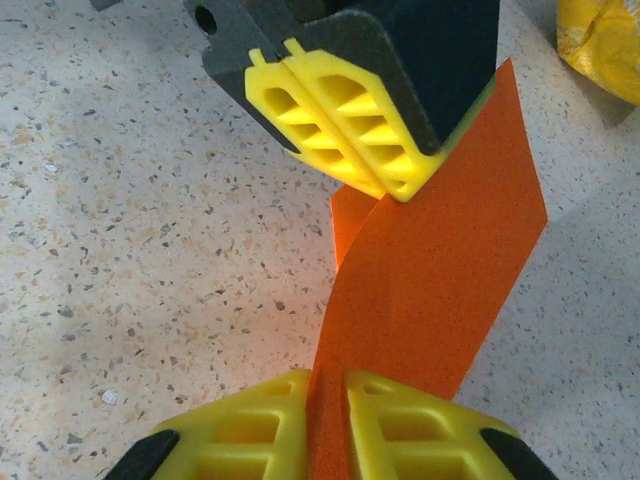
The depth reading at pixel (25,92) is 14.3cm.
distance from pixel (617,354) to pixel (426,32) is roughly 21.7cm
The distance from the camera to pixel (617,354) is 20.6cm.
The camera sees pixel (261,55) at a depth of 8.0cm.
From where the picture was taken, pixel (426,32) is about 7.1cm away.
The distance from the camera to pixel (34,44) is 15.1cm.
